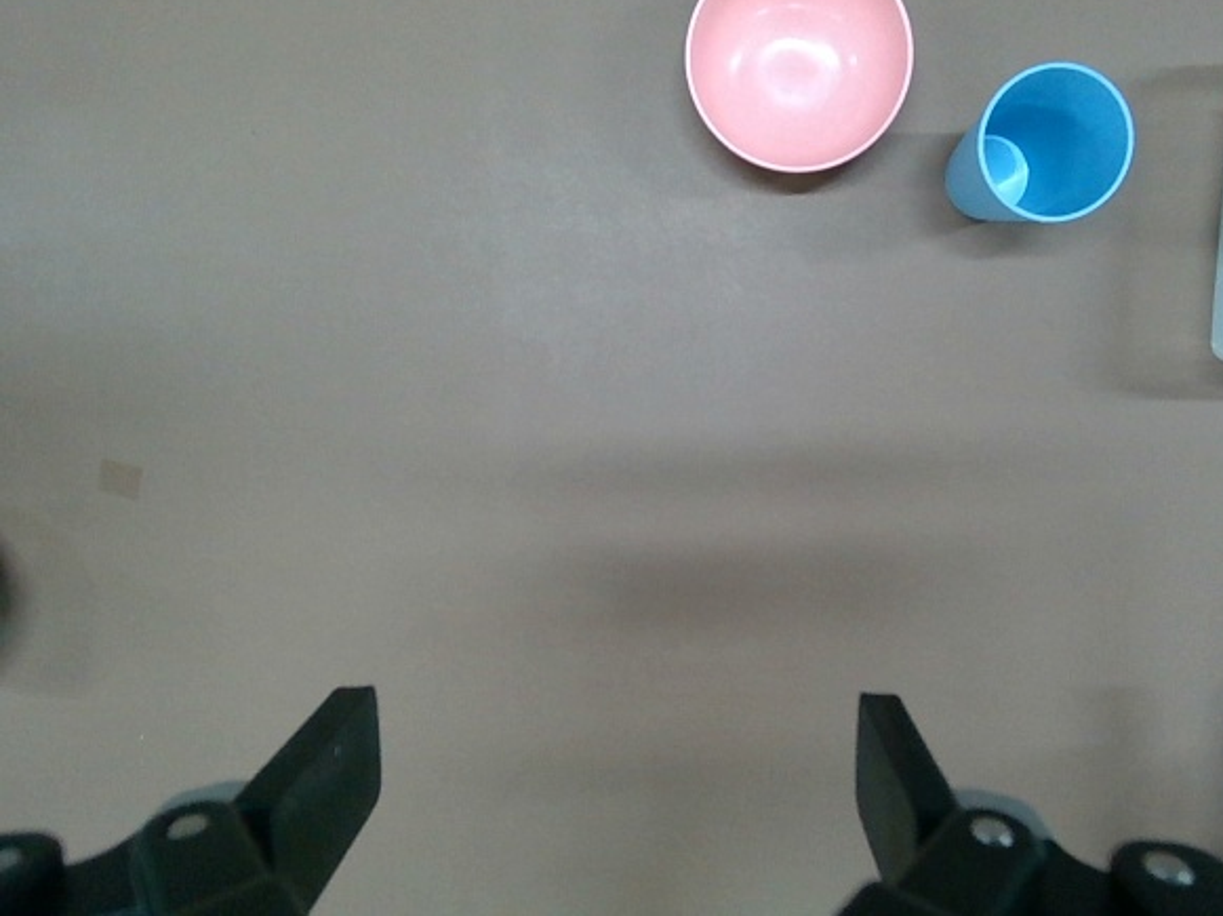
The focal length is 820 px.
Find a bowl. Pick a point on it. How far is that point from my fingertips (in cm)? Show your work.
Where the fingertips would meet: pixel (625, 710), depth ≈ 16.4 cm
Bowl: pixel (796, 62), depth ≈ 52.4 cm
Forward = object depth - fingertip depth = 52.4 - 16.4 = 36.0 cm
Right of the fingertips ≈ 8.7 cm
Down from the fingertips ≈ -28.7 cm
Total distance = √(forward² + right² + down²) = √(36.0² + 8.7² + (-28.7)²) = 46.9 cm
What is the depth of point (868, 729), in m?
0.138
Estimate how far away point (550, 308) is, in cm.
55.5
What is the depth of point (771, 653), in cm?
57.8
